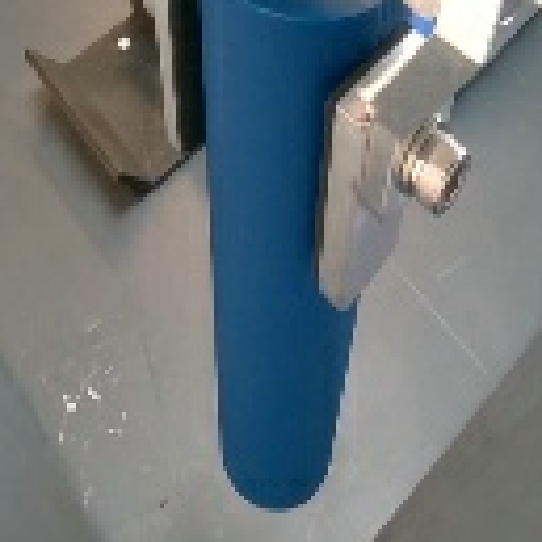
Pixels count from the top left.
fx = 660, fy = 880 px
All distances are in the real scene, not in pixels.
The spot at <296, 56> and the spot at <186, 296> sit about 0.35 m from each other.
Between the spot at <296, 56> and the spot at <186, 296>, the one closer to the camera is the spot at <296, 56>.
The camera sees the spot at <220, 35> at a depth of 0.12 m.
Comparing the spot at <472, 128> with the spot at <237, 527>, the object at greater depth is the spot at <472, 128>.
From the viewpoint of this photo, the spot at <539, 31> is 0.59 m away.
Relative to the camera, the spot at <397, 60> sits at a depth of 0.11 m.
